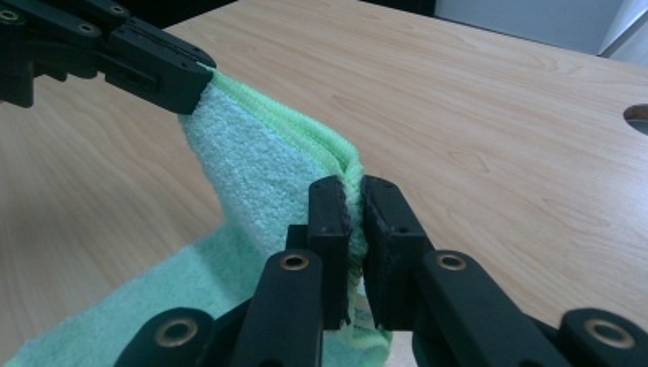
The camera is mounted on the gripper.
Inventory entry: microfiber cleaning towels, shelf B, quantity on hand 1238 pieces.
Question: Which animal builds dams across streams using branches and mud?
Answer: The beaver.

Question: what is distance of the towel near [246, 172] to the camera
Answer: roughly 12.2 cm

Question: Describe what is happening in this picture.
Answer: Two black robotic grippers are holding a light green and blue cloth above a wooden table.

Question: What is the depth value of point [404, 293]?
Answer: roughly 7.5 cm

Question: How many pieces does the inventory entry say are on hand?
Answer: The entry lists 1238 pieces on hand.

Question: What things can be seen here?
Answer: Black gripper fingers, another black gripper, a green-blue cloth and a wood-grain tabletop.

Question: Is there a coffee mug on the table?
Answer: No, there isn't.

